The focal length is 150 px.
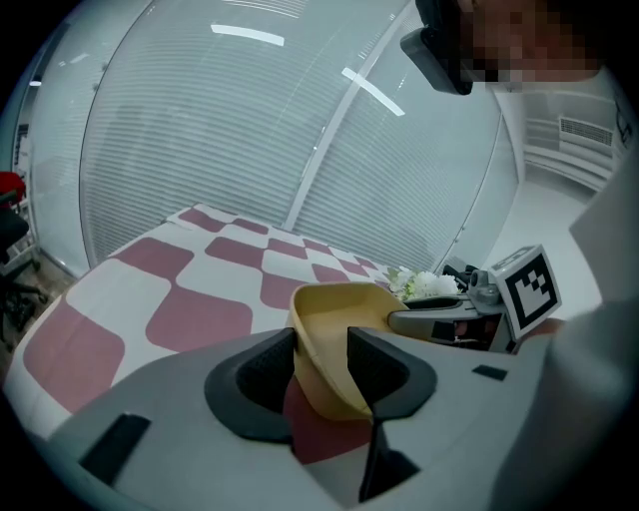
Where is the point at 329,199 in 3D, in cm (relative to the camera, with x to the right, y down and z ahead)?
(3.9, -21.7, 56.3)

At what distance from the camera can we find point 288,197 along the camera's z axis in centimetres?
51.8

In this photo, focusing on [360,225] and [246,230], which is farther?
[360,225]

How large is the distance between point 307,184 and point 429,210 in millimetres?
671

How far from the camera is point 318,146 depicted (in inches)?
17.55

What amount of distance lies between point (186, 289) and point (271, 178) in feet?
1.503

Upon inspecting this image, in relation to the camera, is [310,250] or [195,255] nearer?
[195,255]

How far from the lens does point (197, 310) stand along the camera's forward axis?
11.6cm

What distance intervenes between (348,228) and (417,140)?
1.696 feet

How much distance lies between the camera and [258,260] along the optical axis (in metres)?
0.232

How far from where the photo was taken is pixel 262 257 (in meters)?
0.244

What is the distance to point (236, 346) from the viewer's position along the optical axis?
63 millimetres

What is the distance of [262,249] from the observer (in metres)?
0.268

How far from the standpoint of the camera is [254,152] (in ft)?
1.357

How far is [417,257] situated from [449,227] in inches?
12.12

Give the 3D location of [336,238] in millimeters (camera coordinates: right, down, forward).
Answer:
(76, -75, 659)

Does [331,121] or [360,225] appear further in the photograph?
[360,225]

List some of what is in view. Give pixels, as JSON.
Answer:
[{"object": "yellow container", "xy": [345, 311]}]
